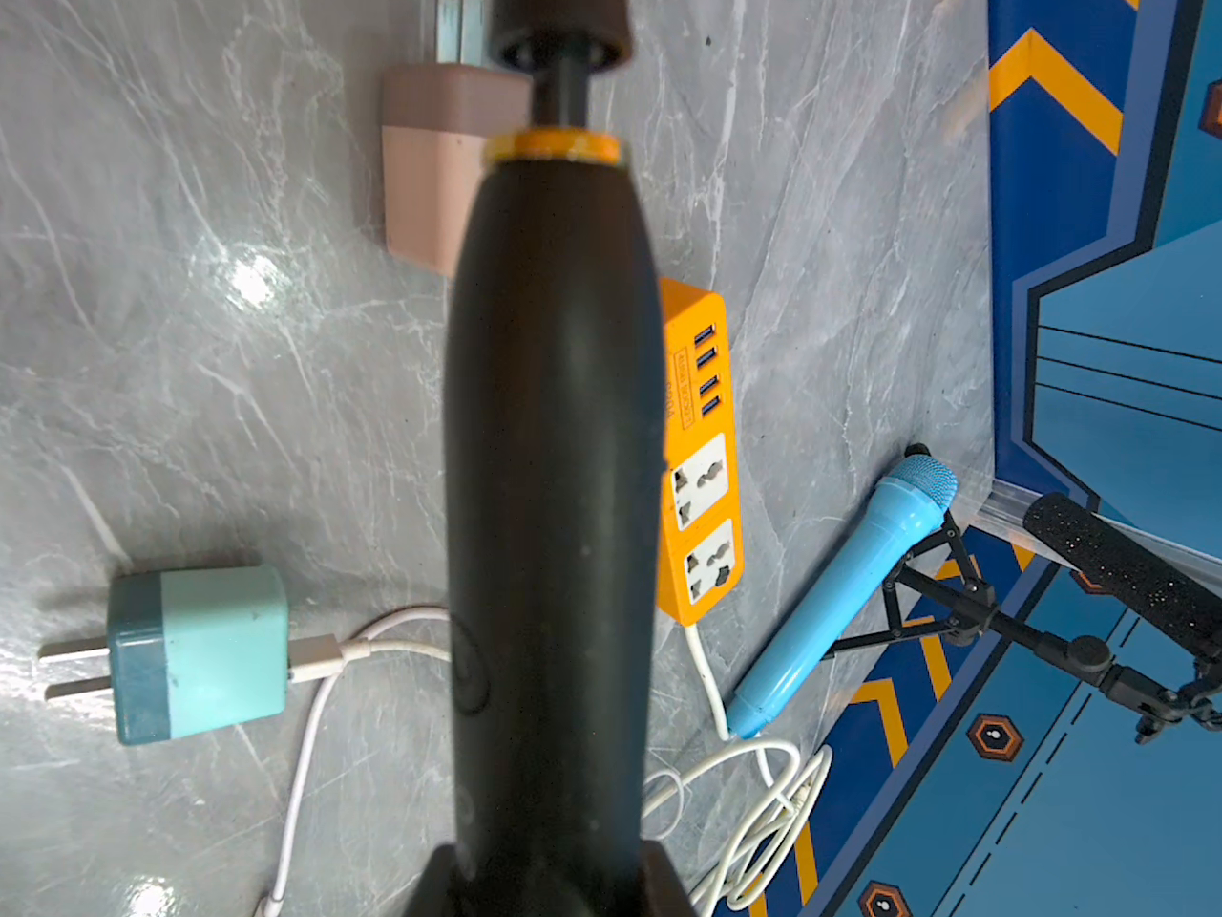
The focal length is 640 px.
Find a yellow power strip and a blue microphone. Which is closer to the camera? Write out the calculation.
Yellow power strip: pixel (701, 504), depth ≈ 29.9 cm
Blue microphone: pixel (911, 501), depth ≈ 45.6 cm
Depths: 29.9 < 45.6
Closer: yellow power strip
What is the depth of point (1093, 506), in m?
0.667
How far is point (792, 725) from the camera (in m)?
0.584
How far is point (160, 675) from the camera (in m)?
0.176
